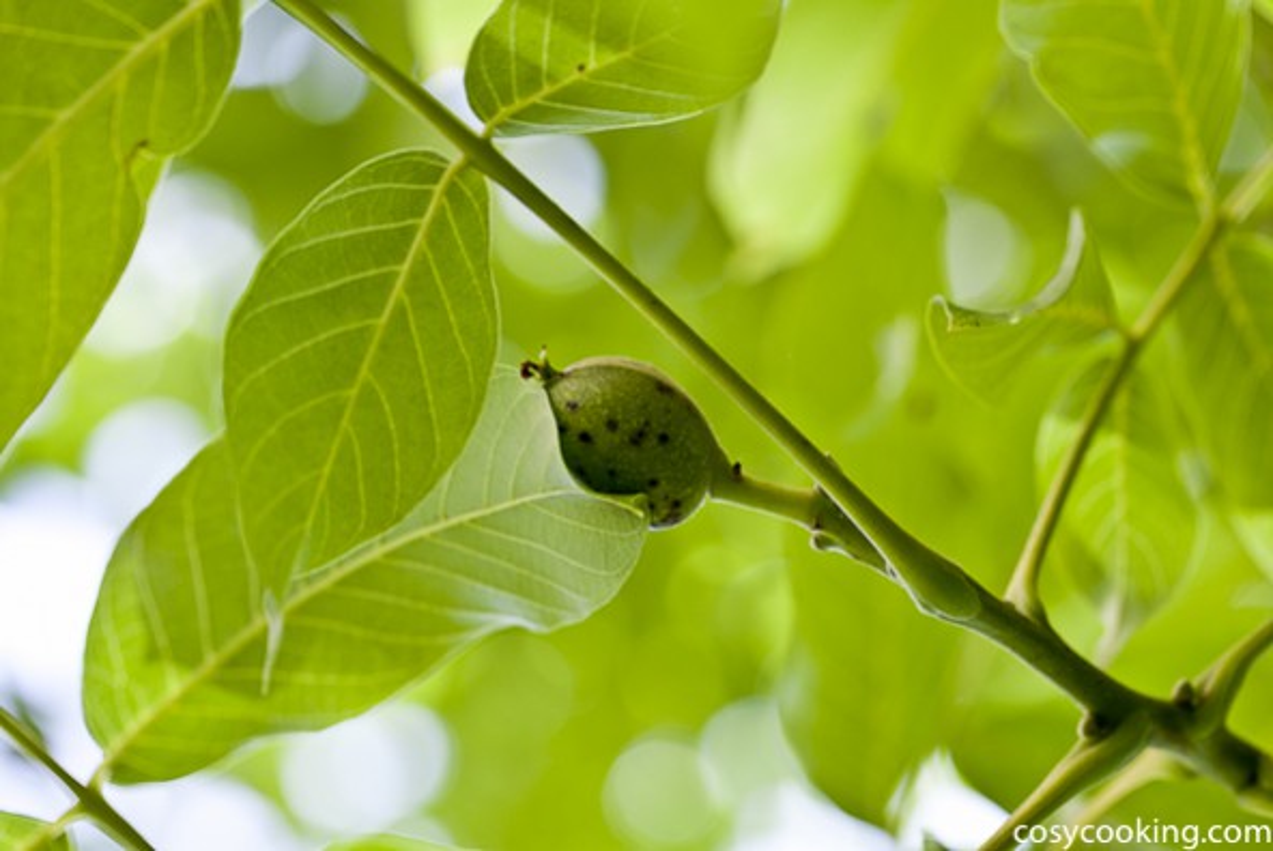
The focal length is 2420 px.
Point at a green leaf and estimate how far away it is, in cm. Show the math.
Position in the image: (342, 609)
Edge pixels: (84, 690), (626, 506)
Apparent span = √((626 - 84)² + (690 - 506)²) = 572 px
Physical span ≈ 9.0 cm
Depth = focal length · physical span / apparent span = 2420 · 9.0 / 572 = 38.1 cm
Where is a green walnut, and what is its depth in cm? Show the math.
Position in the image: (633, 435)
Edge pixels: (527, 362), (708, 493)
Apparent span = √((708 - 527)² + (493 - 362)²) = 223 px
Physical span ≈ 3.2 cm
Depth = focal length · physical span / apparent span = 2420 · 3.2 / 223 = 34.7 cm
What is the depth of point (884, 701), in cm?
44.2
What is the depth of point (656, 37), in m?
0.34
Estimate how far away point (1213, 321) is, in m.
0.42
